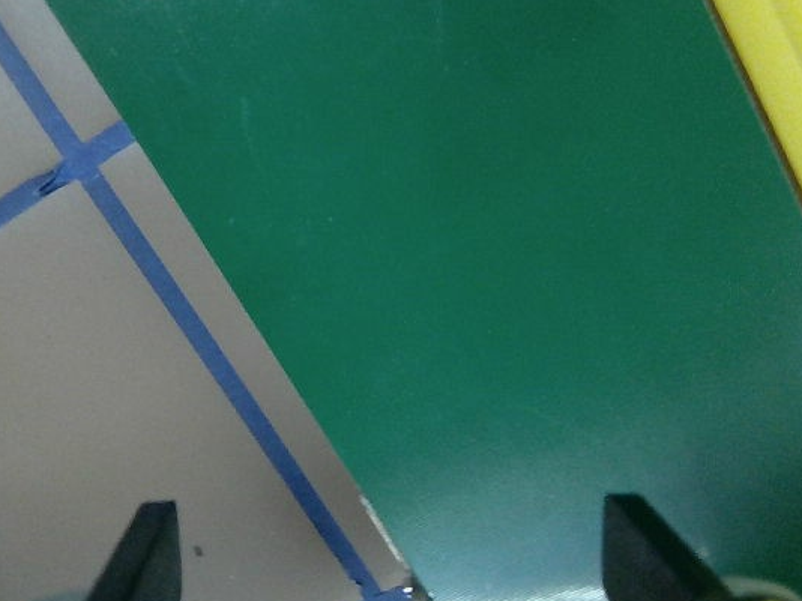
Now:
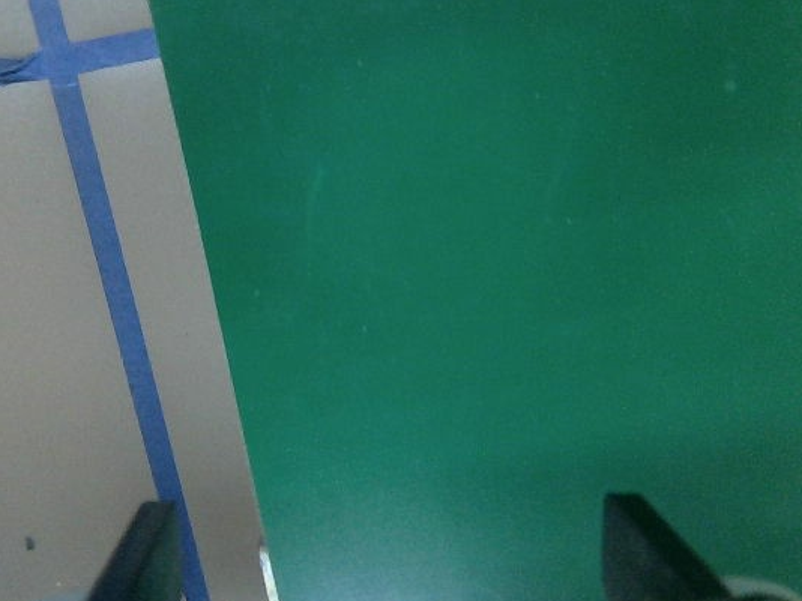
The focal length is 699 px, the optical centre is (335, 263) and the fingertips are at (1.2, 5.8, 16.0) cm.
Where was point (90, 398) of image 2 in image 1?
[204, 421]
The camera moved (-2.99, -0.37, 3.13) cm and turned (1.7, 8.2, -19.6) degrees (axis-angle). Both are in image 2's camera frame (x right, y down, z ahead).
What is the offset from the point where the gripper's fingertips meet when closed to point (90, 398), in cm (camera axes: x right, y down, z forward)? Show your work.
Same point in image 1: (204, 421)
Lens distortion: small
Corrected for the turn = (204, 421) rotated by (-1.7, -8.2, 19.6) degrees = (45, 377)
Parallax in x = 45 - 90 = -45 px
Pixels from centre = 45 - 335 = -290 px
Depth = (focal length * move right - pixels from centre * move ahead) / parallax = (699 * (-2.99) - (-290) * 3.13) / (-45) = (-2090.01 - (-907.7)) / (-45) = -1182.31 / (-45) = 26.3 cm
Right of the camera = (x - centre x) * depth / focal length = (90 - 335) * 26.3 / 699 = -9.2 cm
Down from the camera = (y - centre y) * depth / focal length = (398 - 263) * 26.3 / 699 = 5.1 cm
Offset = (right, down, depth) - fingertips = (-9.2, 5.1, 26.3) - (1.2, 5.8, 16.0) = (-10.4, -0.7, 10.3) cm
Would the fingertips close on that exact spot? no
